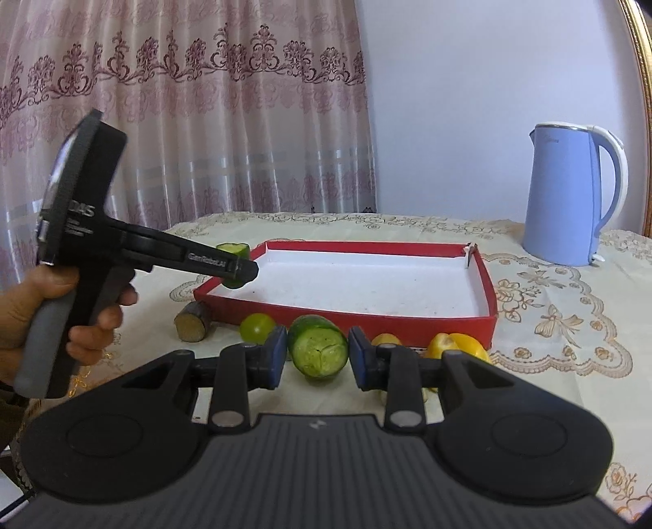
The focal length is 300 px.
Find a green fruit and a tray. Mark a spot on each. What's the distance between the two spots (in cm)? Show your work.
Green fruit: at (318, 348), depth ≈ 12.5 cm
Tray: at (413, 291), depth ≈ 35.2 cm
Offset in the image plane ≈ 11.5 cm
Depth offset = 35.2 − 12.5 = 22.7 cm
Straight-line distance = √(offset in the image plane² + depth offset²) = √(11.5² + 22.7²) = 25.4 cm
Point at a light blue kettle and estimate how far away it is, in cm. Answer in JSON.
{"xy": [564, 221], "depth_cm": 36.2}
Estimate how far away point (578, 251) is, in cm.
35.6
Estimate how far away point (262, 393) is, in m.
0.219
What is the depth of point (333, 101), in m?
1.267
